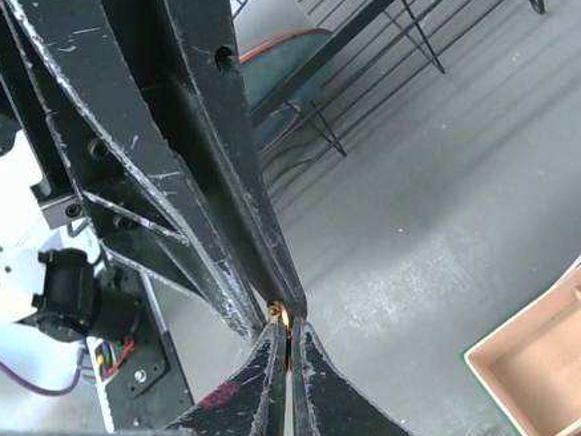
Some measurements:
- farther from lens, pixel (475, 299) or pixel (359, 75): pixel (359, 75)
- how much farther pixel (24, 170) is than pixel (507, 209): 0.38 metres
- estimated 3D distance, pixel (472, 152) to pixel (266, 28): 0.21 metres
- pixel (266, 28) observed depth: 0.40 metres
- pixel (424, 366) distance to camera: 0.42 metres
- pixel (472, 152) distance to camera: 0.47 metres
